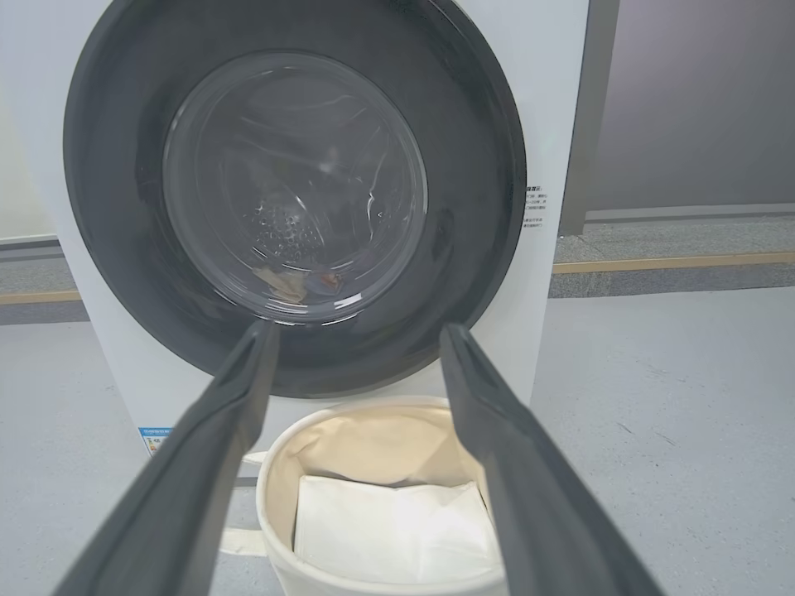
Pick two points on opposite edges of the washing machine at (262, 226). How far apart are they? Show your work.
True span ~ 59.2 cm
Edge pixels: (56, 226), (556, 226)
Apparent span = 556 - 56 = 500 px
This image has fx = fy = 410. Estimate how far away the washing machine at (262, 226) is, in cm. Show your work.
Distance = focal length * true span / apparent span = 410 * 59.2 / 500 = 48.5 cm
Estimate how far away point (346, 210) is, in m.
0.500
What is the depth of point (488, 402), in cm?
7.5
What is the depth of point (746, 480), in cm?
64.2
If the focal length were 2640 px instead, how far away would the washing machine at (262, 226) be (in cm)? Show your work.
Distance = focal length * true span / apparent span = 2640 * 59.2 / 500 = 312.6 cm
